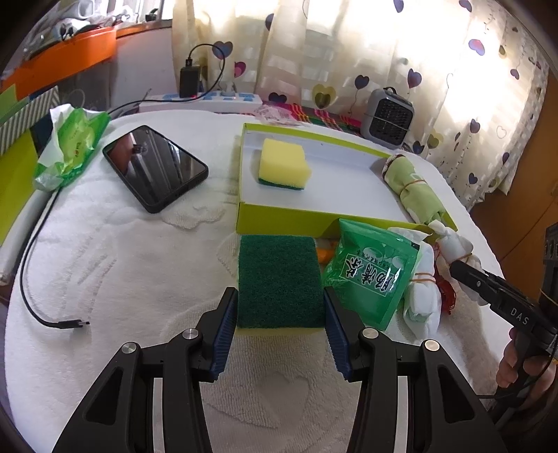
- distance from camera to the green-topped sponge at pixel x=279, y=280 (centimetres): 11.2
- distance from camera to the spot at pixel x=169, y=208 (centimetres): 17.7
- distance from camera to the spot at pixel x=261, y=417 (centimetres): 9.6
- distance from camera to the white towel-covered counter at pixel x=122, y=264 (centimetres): 13.4
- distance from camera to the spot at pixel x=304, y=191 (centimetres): 22.2
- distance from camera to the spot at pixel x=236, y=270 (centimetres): 15.7
